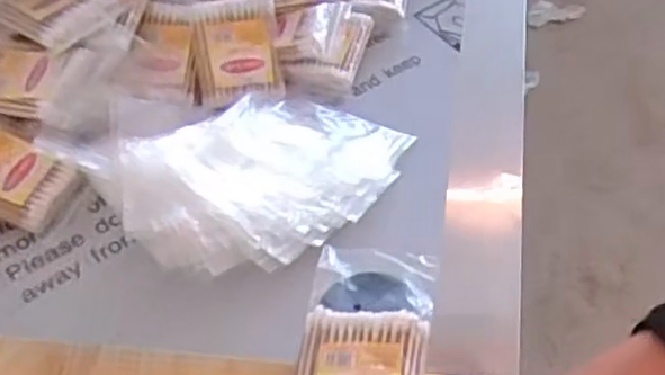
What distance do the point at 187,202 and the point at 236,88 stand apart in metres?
0.12

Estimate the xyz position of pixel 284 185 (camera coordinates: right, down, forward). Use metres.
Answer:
(-0.028, -0.001, 0.505)

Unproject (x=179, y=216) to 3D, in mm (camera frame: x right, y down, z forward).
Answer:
(-87, 18, 488)

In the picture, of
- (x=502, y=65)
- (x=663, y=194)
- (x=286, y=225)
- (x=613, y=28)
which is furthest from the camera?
(x=613, y=28)

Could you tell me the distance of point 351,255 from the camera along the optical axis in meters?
0.42

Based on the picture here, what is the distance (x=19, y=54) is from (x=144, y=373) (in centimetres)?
26.4

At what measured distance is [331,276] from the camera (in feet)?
1.37

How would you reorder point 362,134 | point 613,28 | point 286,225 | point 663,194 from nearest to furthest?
point 286,225 → point 362,134 → point 663,194 → point 613,28

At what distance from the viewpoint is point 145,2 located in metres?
0.59

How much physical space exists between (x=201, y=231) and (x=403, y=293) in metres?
0.14

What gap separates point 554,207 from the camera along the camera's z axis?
1066 mm

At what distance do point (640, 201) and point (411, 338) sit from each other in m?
0.83

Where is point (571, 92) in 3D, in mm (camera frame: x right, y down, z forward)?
(385, -154, 1231)

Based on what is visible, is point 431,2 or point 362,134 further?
point 431,2

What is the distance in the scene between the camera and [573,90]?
1.24 metres

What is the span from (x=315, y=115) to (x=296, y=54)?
0.05 metres

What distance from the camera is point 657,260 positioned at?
102.2 cm

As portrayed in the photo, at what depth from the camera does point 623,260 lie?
3.348 feet

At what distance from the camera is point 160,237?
478 mm

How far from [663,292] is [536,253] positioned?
7.20 inches

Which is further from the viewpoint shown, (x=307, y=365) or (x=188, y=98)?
(x=188, y=98)

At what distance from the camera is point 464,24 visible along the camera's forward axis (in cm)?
63.6

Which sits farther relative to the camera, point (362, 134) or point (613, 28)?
point (613, 28)
